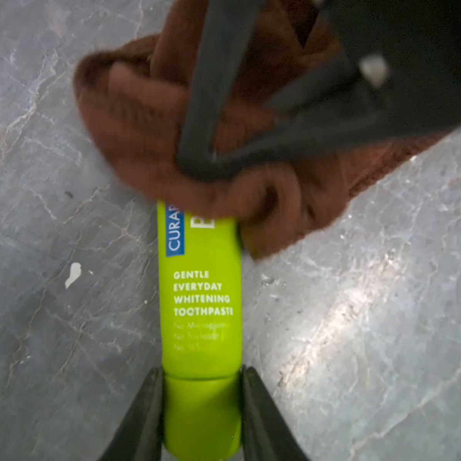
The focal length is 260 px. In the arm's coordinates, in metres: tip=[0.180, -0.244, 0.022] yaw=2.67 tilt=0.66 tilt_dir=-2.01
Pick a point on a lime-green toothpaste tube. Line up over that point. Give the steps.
Lime-green toothpaste tube: pixel (199, 302)
Spot straight below the gripper: (201, 378)
Offset right in the image ≈ 0.000 m
Offset up in the image ≈ 0.026 m
Image right, in the arm's axes = (cos(yaw), sin(yaw)) = (cos(2.67), sin(2.67)) = (-0.891, 0.454)
Image up, in the arm's axes = (-sin(yaw), cos(yaw)) = (-0.454, -0.891)
Move = offset right · image right + offset up · image up = 0.000 · (-0.891, 0.454) + 0.026 · (-0.454, -0.891) = (-0.012, -0.023) m
New position = tip + move = (0.180, -0.244) + (-0.012, -0.023) = (0.168, -0.267) m
Length of the move = √((-0.012)² + (-0.023)²) = 0.026 m
Already lined up (within 0.02 m)? 0.026 ≥ 0.02, so no
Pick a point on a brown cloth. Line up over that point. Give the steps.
Brown cloth: pixel (138, 120)
Spot straight below the gripper: (201, 378)
Offset right in the image ≈ -0.021 m
Offset up in the image ≈ 0.086 m
Image right, in the arm's axes = (cos(yaw), sin(yaw)) = (cos(2.67), sin(2.67)) = (-0.891, 0.454)
Image up, in the arm's axes = (-sin(yaw), cos(yaw)) = (-0.454, -0.891)
Move = offset right · image right + offset up · image up = -0.021 · (-0.891, 0.454) + 0.086 · (-0.454, -0.891) = (-0.020, -0.086) m
New position = tip + move = (0.180, -0.244) + (-0.020, -0.086) = (0.160, -0.330) m
Length of the move = √((-0.020)² + (-0.086)²) = 0.088 m
Already lined up (within 0.02 m)? 0.088 ≥ 0.02, so no
